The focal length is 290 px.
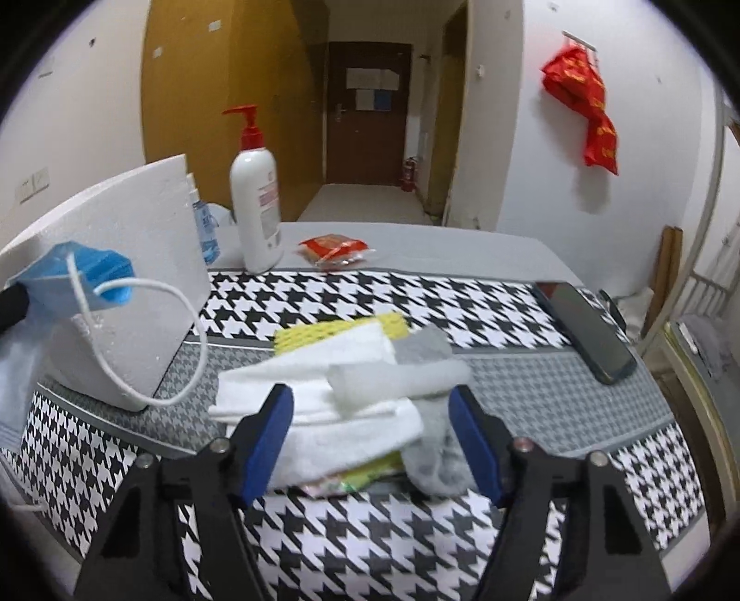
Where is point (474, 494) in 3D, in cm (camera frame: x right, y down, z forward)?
(6.4, 11.1, 14.0)

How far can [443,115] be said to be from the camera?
2.046 metres

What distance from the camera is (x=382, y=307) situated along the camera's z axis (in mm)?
279

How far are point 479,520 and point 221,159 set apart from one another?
1.511m

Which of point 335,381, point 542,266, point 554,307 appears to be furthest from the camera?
point 542,266

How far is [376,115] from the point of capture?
9.548 ft

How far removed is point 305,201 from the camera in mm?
2675

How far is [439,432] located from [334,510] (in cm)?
7.7

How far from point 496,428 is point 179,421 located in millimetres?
206

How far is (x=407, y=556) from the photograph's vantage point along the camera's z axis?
0.111 meters

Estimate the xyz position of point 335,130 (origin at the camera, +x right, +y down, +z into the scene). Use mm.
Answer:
(-446, -2347, 3047)

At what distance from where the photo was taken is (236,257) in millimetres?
352

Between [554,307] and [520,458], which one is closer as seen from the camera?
[520,458]

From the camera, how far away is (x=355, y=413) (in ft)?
0.454

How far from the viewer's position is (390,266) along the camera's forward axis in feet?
1.118

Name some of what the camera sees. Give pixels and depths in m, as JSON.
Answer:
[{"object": "brown door", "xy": [368, 111], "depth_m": 2.882}]

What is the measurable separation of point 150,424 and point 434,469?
0.206 metres

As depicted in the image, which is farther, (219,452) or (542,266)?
(542,266)
